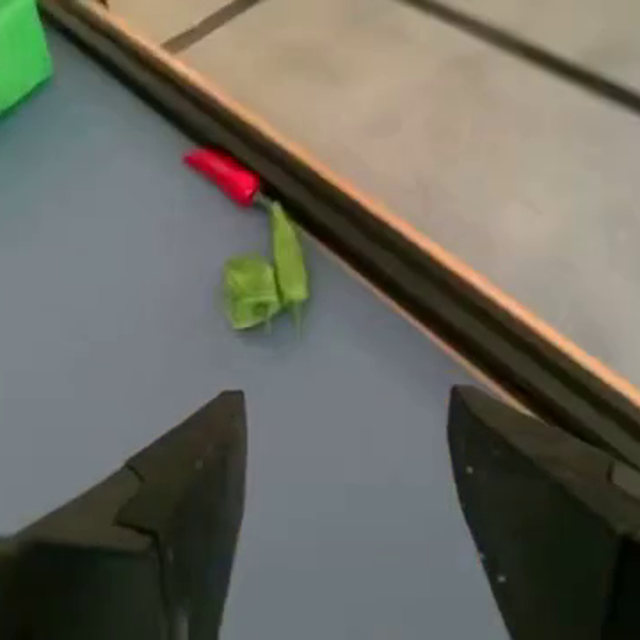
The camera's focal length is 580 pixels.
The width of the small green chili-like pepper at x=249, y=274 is 2.2 cm.
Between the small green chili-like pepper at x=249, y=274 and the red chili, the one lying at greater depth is the red chili.
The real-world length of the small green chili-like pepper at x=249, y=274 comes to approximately 3.2 cm.
